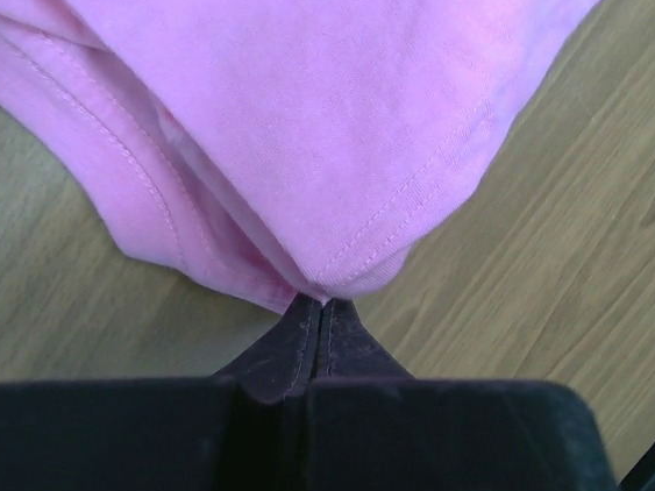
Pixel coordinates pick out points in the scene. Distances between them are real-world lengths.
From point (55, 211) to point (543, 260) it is 7 inches.
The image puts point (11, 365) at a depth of 6 inches.
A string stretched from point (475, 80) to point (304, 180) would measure 2 inches.
